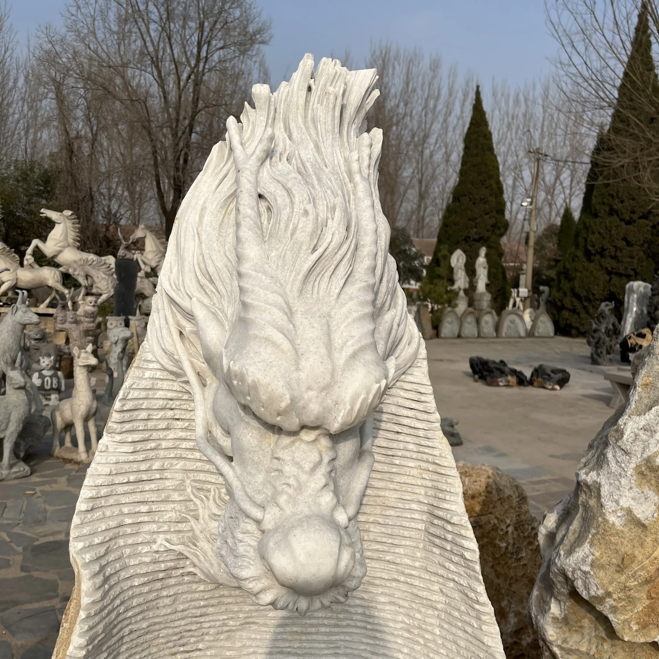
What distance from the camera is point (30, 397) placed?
4.97m

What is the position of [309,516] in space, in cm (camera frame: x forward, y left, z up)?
(96, 3, -30)

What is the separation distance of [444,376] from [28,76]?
15347mm

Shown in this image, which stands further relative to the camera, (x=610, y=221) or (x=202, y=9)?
(x=610, y=221)

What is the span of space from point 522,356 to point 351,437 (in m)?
11.8

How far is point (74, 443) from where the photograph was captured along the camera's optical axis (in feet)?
18.5

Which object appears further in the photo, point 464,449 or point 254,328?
point 464,449

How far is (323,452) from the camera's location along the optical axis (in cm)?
101

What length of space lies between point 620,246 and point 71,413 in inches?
552

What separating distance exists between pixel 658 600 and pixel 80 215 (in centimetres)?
1523

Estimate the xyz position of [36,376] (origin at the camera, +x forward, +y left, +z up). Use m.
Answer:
(6.61, 3.23, -0.52)

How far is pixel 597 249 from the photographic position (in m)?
15.3

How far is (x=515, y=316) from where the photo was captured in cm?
1495

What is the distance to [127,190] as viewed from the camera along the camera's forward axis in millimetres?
15609

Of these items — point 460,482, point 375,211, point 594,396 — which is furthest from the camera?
point 594,396

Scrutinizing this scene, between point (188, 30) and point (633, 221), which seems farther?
point (633, 221)

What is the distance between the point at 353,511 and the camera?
1062 millimetres

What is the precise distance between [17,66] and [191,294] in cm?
1920

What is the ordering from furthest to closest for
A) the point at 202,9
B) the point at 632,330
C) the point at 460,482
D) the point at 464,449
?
the point at 202,9 → the point at 632,330 → the point at 464,449 → the point at 460,482

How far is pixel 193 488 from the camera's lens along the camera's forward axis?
1.40m

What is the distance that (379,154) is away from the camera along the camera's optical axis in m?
1.43

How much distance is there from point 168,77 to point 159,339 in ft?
42.8

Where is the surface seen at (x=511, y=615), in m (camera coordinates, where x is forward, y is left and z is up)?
(2.36, -0.72, -1.12)
